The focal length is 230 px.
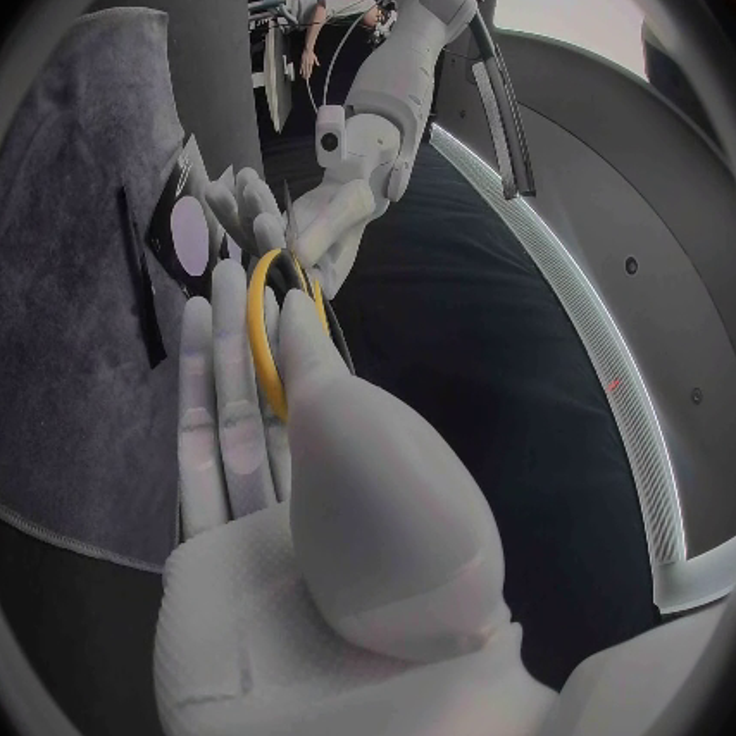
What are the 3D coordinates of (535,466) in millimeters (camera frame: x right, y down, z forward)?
(673, 308, 756)

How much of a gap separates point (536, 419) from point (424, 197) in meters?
1.363

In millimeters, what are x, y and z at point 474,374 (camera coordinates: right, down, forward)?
(442, 20, 900)

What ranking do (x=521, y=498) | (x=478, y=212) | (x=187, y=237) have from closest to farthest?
1. (x=187, y=237)
2. (x=521, y=498)
3. (x=478, y=212)

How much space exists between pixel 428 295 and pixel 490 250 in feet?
2.185

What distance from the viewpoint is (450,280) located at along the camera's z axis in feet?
3.668

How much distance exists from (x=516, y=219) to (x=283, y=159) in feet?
6.558

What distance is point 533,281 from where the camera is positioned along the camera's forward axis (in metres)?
1.270

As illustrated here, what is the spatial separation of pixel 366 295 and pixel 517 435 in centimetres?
78.9

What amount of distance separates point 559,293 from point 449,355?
3.493 ft

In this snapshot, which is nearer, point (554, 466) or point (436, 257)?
point (554, 466)

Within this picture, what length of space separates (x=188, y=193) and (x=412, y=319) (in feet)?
2.857

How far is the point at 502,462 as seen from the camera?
755 mm

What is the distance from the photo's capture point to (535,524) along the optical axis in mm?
656

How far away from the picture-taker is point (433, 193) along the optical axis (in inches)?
60.42

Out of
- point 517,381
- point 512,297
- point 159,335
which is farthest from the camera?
point 512,297

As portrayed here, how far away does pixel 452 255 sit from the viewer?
1.208 m

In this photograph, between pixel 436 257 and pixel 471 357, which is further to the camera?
pixel 436 257

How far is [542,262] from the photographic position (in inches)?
51.69

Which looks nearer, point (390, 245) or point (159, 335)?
point (159, 335)

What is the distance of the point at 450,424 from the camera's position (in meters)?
0.799

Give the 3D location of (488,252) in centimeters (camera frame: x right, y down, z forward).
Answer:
(77.0, -59.1, 129.9)

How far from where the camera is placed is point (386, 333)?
919mm
